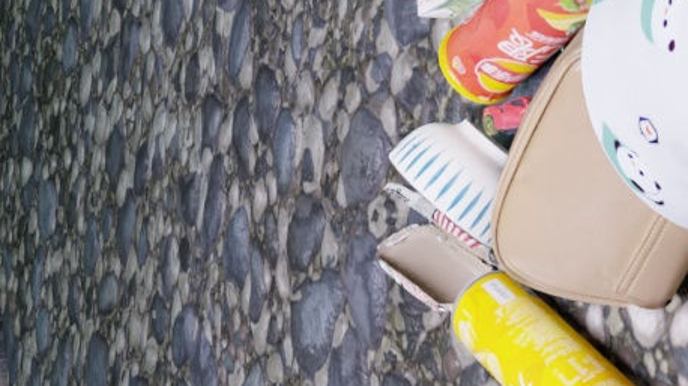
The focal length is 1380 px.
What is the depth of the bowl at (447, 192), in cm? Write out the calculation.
Opposite edges: (468, 121), (469, 245)
Actual size: about 10.1 cm
Apparent size = sqrt((469 - 468)^2 + (245 - 121)^2) = 124 px
Distance from the camera = focal length * actual size / apparent size = 1380 * 10.1 / 124 = 112.4 cm
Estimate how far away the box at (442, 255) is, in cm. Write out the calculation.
Opposite edges: (385, 184), (492, 271)
Actual size: about 11.8 cm
Apparent size = sqrt((492 - 385)^2 + (271 - 184)^2) = 138 px
Distance from the camera = focal length * actual size / apparent size = 1380 * 11.8 / 138 = 118.0 cm
